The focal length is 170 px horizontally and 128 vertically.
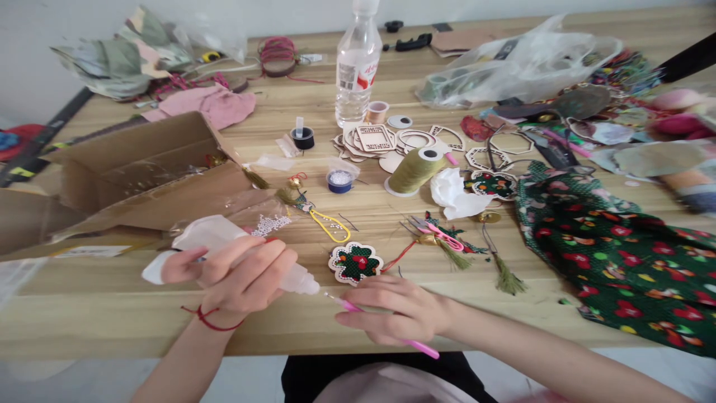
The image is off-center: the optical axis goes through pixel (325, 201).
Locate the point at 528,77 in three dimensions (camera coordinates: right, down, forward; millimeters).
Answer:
(390, -318, 335)

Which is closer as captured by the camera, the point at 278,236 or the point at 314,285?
the point at 314,285

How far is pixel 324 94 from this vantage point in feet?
1.551

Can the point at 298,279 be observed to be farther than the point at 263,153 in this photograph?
No

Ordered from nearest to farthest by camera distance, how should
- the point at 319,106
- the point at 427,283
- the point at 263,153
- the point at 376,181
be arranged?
the point at 427,283
the point at 376,181
the point at 263,153
the point at 319,106

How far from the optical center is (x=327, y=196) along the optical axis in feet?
1.083

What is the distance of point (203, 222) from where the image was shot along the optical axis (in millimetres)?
142

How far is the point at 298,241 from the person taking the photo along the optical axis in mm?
292

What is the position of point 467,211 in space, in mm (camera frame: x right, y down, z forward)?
(228, 18, 281)

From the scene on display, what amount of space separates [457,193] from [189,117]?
420 mm

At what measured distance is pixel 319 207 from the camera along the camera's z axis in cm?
31.9

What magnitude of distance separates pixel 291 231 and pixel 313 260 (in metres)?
0.073

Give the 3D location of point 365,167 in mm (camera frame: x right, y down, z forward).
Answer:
(79, -94, 353)

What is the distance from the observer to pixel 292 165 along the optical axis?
366 mm

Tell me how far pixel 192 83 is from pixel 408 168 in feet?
2.132

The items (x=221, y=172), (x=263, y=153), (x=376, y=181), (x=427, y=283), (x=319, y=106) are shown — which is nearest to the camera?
(x=221, y=172)

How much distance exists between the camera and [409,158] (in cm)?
23.8

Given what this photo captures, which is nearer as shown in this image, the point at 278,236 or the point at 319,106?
the point at 278,236

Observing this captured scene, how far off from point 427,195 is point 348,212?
0.155m

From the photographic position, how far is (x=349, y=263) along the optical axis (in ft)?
0.883

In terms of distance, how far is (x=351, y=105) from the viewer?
1.159ft

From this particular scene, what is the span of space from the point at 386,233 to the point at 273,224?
195 mm

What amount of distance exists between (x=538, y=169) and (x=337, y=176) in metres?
0.308
